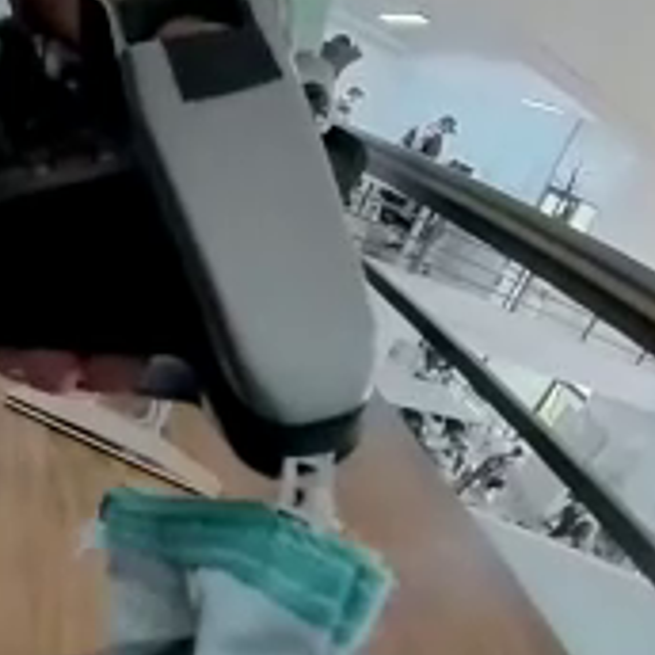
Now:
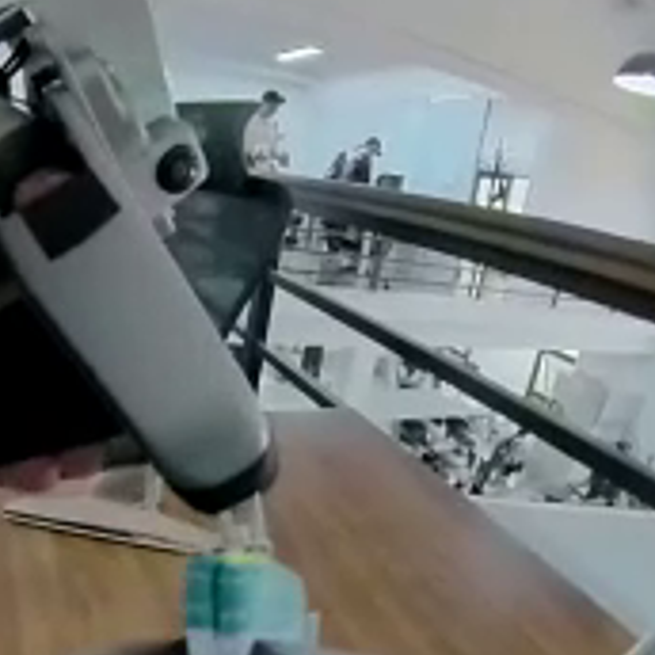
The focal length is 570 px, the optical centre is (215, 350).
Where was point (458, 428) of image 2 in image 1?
[455, 430]
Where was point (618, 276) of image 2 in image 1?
out of view
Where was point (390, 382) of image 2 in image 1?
[403, 367]
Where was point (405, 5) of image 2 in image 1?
[524, 0]
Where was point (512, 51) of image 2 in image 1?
[616, 77]
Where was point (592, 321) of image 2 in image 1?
[616, 365]
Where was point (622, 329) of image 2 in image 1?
[644, 381]
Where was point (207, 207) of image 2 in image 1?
hidden
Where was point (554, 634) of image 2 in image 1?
out of view
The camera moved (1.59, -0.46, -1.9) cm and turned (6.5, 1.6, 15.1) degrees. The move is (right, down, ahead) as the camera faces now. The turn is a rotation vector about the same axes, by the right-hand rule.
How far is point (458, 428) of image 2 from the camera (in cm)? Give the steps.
Match in image 1: (455, 430)
Lens distortion: too large to triangulate
Depth: about 596.9 cm
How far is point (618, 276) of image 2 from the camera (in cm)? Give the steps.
Match in image 1: out of view, so can't triangulate
Depth: about 51.0 cm
